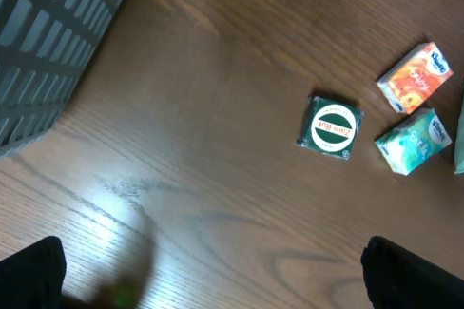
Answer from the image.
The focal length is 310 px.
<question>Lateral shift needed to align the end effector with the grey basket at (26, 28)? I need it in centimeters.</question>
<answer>10.1 cm to the left</answer>
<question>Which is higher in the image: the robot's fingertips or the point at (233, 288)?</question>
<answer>the robot's fingertips</answer>
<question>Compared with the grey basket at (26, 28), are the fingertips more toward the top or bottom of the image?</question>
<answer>bottom</answer>
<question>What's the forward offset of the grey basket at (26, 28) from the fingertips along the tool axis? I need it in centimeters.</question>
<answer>10.8 cm</answer>
